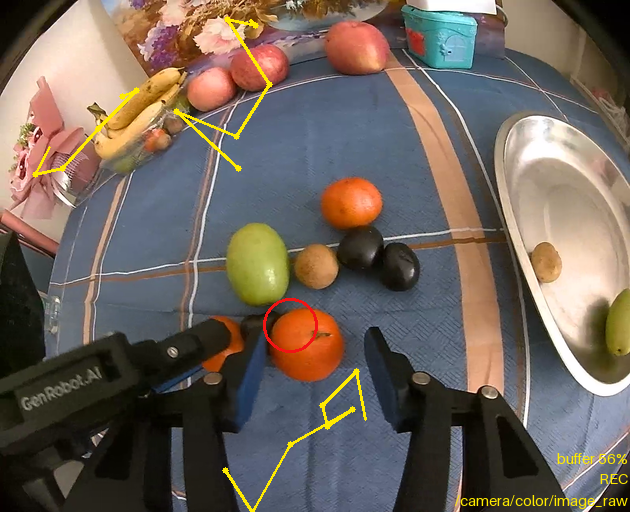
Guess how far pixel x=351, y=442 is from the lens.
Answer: 115 millimeters.
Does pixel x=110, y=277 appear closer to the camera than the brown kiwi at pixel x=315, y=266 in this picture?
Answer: No.
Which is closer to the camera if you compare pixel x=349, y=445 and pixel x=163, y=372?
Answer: Pixel x=163, y=372.
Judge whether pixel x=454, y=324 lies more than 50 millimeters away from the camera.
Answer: Yes.
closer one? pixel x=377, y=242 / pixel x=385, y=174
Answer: Pixel x=377, y=242.
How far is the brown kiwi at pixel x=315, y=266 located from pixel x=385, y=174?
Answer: 87 millimeters.
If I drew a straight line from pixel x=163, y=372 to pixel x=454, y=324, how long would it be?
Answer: 149 millimeters.
